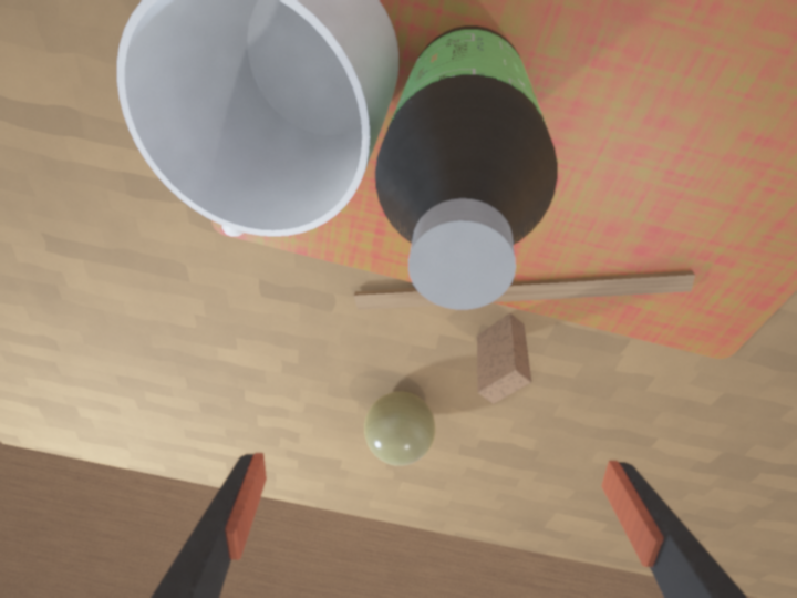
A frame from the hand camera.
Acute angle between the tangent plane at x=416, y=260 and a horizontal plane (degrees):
0
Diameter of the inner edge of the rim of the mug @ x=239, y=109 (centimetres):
9.3
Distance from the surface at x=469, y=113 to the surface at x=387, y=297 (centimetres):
23.2
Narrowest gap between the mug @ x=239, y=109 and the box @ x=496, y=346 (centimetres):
18.0
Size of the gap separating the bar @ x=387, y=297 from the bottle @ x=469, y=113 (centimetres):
10.7
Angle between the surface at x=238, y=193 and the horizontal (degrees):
89
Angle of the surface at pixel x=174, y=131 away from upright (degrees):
1
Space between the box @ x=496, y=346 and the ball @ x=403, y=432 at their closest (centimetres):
7.8
